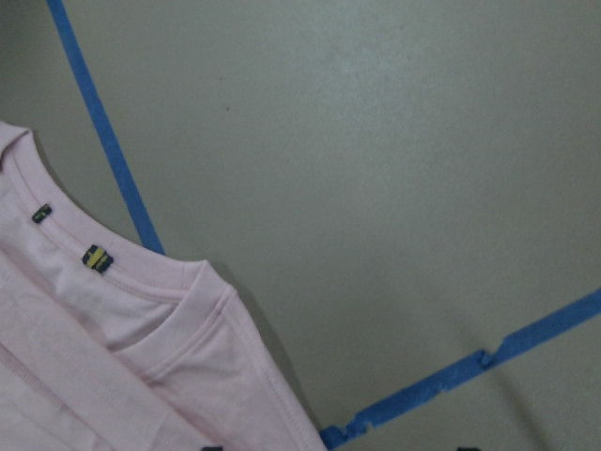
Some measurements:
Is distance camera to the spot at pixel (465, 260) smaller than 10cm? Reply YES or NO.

NO.

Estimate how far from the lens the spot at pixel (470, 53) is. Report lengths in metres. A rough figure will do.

About 0.24m.

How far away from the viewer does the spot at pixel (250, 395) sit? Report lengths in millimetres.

I'd say 220mm.

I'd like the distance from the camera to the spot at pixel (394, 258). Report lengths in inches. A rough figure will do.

Approximately 9in.

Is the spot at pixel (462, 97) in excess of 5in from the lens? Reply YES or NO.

YES.

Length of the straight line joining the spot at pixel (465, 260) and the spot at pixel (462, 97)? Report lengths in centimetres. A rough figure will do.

Roughly 9cm in a straight line.

